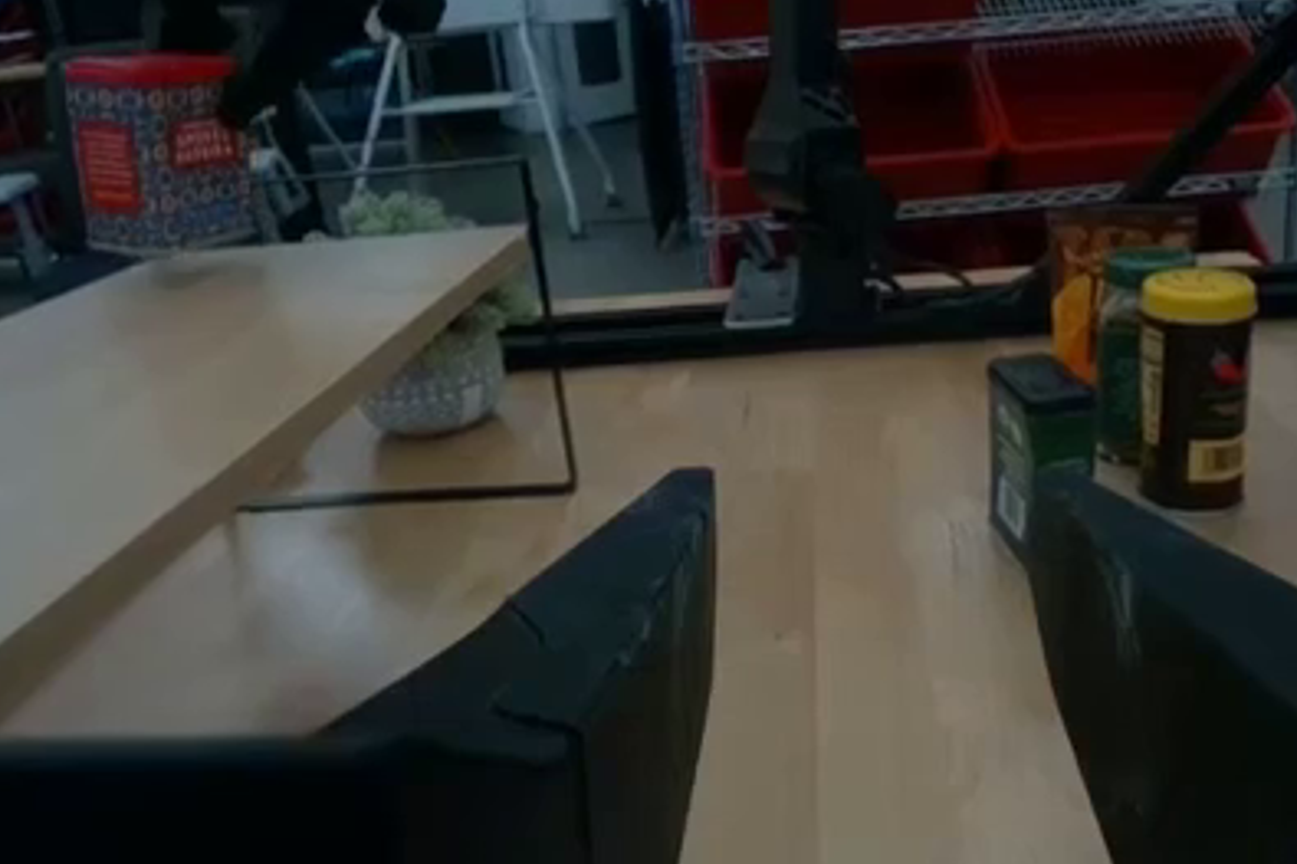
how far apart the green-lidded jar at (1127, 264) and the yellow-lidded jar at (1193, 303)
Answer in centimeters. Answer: 6.3 centimeters
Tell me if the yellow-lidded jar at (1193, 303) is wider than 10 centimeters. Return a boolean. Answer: False
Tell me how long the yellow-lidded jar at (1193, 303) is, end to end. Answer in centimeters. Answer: 11.2 centimeters
